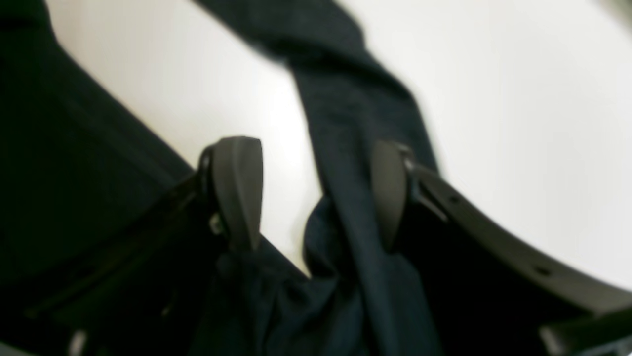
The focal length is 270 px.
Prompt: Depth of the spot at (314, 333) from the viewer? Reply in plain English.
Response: About 16.0 cm from the camera.

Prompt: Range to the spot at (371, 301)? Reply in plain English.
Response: Estimated at 16.3 cm.

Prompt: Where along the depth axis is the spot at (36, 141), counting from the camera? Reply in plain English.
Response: That's 18.6 cm.

